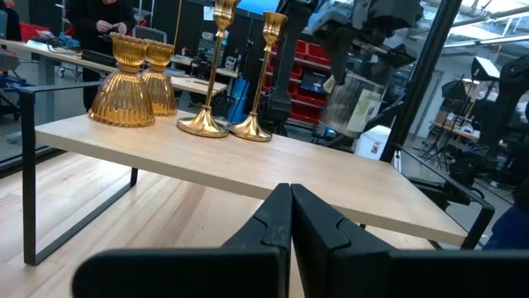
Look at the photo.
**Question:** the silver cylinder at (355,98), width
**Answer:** Approx. 8.3 centimeters.

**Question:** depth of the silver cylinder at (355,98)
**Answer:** Approx. 43.7 centimeters.

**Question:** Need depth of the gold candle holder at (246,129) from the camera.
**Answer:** Approx. 36.7 centimeters.

